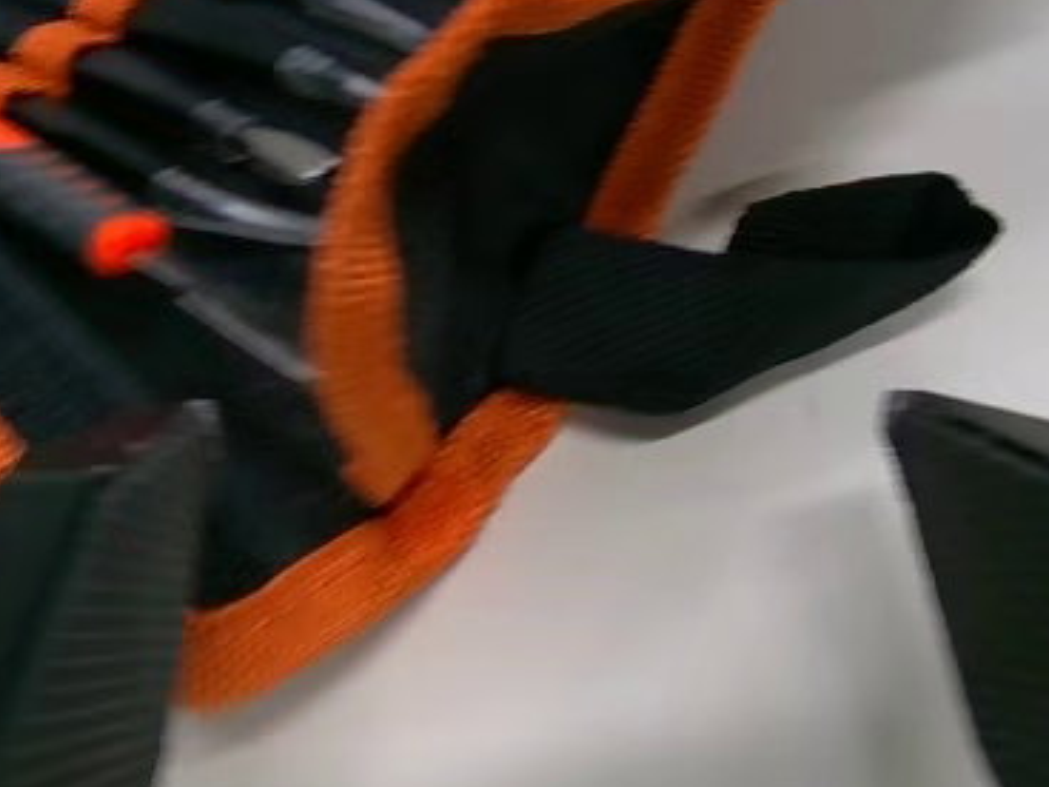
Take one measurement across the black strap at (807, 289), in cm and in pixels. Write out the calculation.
Real span ≈ 5.2 cm
Endpoints: (503, 344), (980, 259)
Span in the image = √((980 − 503)² + (344 − 259)²) = 485 px
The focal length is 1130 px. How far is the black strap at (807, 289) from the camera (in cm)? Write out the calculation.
Depth = focal length × real span / span in the image = 1130 × 5.2 / 485 = 12.1 cm
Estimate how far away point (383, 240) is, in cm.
10.2
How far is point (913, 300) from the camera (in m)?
0.122
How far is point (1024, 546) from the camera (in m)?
0.079
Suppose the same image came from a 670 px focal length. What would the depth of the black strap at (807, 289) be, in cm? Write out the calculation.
Depth = focal length × real span / span in the image = 670 × 5.2 / 485 = 7.2 cm
